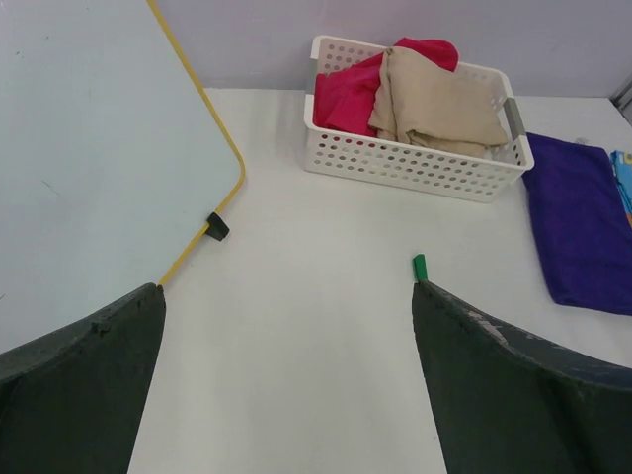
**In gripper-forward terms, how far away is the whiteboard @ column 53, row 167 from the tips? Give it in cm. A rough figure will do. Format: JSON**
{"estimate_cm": 18}

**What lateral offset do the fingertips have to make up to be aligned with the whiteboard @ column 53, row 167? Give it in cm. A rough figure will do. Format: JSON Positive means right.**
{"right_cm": -19}

